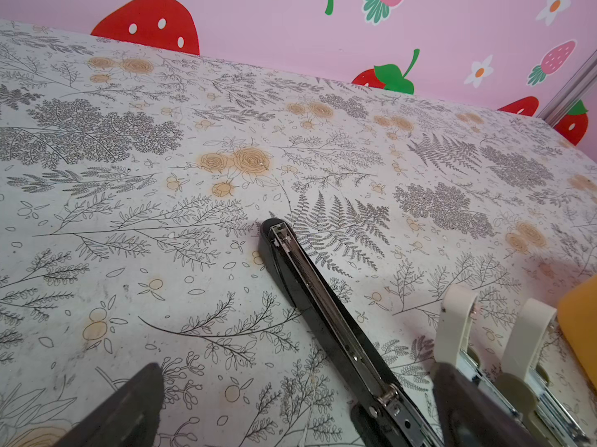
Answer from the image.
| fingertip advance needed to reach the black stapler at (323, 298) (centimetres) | 9.1 |
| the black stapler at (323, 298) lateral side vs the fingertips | right |
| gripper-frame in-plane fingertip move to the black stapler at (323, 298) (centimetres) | 1.8 to the right, 4.8 down |
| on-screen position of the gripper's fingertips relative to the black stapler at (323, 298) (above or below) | below |
